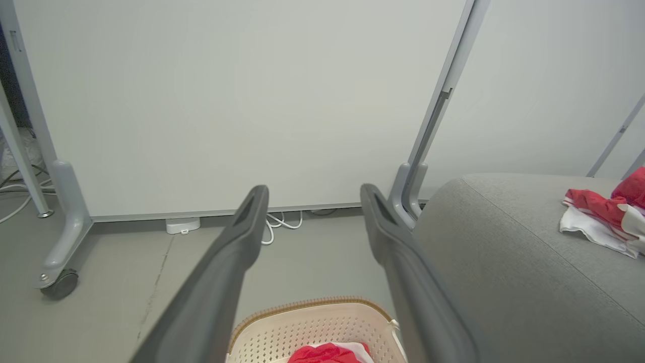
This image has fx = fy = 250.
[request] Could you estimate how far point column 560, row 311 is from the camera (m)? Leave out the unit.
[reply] 0.351
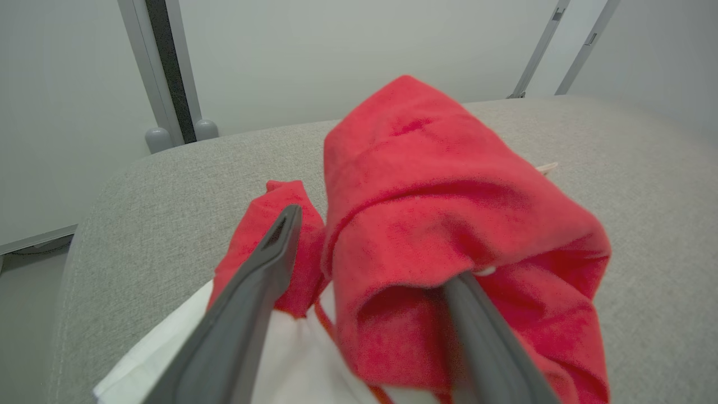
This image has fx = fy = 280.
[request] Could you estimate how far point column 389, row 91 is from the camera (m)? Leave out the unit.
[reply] 0.099
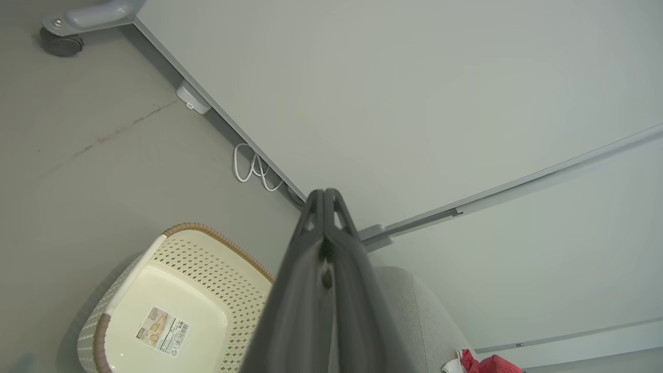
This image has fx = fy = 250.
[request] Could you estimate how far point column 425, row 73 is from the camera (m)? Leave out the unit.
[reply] 0.604
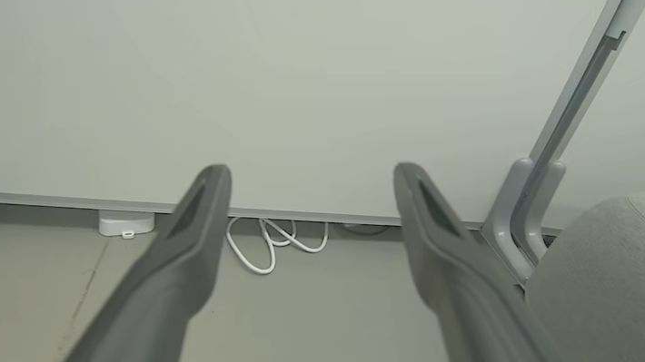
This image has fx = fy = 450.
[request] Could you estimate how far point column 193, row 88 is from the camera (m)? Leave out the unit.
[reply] 0.656
